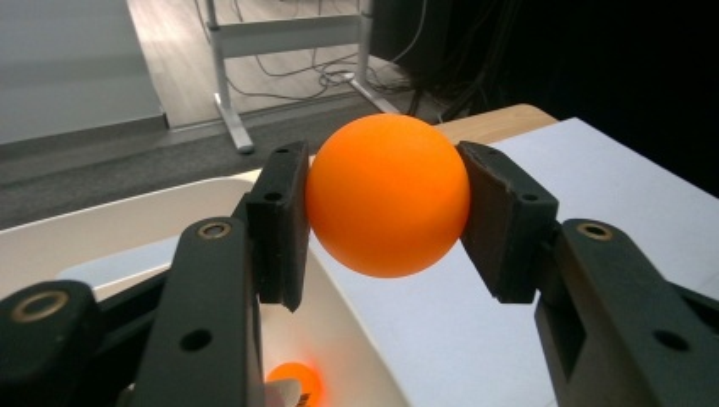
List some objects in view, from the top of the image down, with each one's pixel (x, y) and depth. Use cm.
metal table frame: [236, 39], 161.5 cm
white paper sheet: [445, 340], 32.2 cm

